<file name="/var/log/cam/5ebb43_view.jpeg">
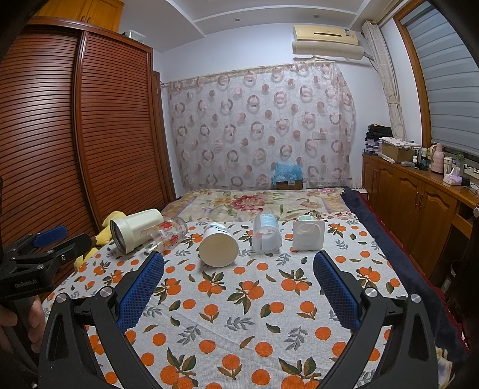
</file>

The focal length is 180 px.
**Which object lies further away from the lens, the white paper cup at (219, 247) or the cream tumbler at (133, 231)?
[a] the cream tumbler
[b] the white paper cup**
[a] the cream tumbler

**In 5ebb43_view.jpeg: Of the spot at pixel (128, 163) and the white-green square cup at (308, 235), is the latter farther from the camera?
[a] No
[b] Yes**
[a] No

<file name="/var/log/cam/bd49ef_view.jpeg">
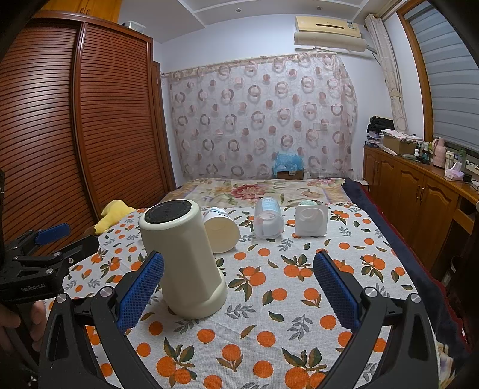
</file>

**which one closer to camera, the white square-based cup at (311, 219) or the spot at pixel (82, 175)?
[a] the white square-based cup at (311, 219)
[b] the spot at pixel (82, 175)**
[a] the white square-based cup at (311, 219)

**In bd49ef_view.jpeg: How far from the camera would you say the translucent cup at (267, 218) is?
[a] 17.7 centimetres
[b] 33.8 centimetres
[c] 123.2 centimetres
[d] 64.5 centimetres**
[b] 33.8 centimetres

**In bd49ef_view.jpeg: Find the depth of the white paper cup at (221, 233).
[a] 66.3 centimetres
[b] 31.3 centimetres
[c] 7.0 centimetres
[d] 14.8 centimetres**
[b] 31.3 centimetres

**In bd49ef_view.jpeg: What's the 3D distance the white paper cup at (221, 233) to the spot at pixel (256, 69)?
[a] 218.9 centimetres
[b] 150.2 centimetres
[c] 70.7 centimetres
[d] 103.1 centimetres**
[a] 218.9 centimetres

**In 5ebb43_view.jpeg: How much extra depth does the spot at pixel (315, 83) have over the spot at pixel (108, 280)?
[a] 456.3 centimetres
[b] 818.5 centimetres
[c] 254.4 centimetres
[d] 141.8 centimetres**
[d] 141.8 centimetres

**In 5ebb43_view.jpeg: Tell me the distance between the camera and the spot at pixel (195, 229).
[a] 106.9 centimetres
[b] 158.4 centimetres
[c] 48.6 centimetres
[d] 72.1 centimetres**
[c] 48.6 centimetres

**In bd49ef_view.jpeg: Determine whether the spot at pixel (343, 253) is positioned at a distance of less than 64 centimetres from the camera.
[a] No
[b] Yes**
[b] Yes

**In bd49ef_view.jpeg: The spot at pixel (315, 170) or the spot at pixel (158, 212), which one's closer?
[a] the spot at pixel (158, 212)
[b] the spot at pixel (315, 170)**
[a] the spot at pixel (158, 212)

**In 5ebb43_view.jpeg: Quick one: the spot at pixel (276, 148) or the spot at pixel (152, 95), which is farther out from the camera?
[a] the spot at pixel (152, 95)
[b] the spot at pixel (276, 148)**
[b] the spot at pixel (276, 148)

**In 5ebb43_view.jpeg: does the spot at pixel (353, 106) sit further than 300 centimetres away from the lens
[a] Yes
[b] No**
[b] No

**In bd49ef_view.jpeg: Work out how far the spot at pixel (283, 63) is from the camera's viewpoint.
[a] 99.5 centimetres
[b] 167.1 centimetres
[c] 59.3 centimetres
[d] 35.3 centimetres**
[b] 167.1 centimetres

